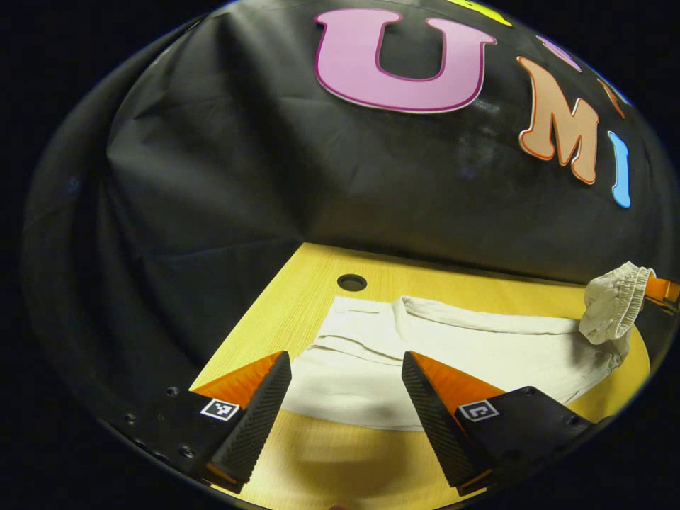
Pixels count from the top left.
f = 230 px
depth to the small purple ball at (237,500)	Not visible
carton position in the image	No carton in view
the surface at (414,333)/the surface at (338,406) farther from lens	The surface at (414,333)
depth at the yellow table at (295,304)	338 mm
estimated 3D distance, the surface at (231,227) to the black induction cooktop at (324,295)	No black induction cooktop visible
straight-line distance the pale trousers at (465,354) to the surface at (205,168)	558 mm
